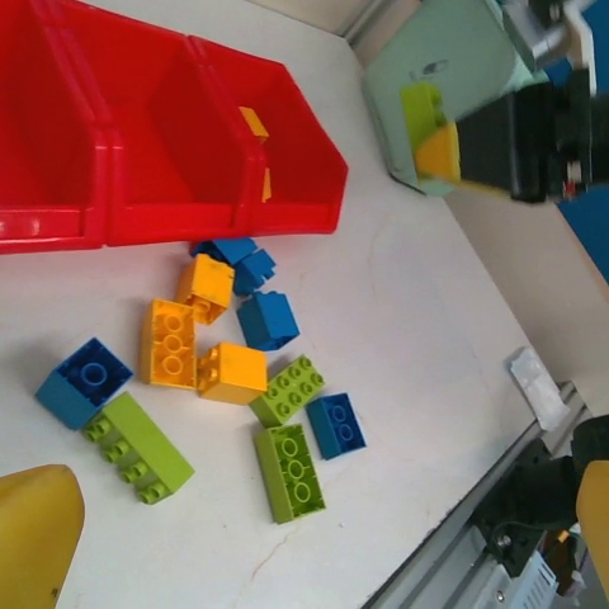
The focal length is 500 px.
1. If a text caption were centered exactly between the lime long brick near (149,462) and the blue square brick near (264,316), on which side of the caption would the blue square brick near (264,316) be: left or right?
right
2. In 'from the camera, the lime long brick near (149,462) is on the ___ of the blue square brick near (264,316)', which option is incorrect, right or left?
right
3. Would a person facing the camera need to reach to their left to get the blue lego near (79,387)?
no
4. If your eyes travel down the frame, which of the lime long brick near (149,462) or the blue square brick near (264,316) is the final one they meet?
the lime long brick
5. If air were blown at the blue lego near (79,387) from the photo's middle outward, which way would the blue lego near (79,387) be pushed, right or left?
left
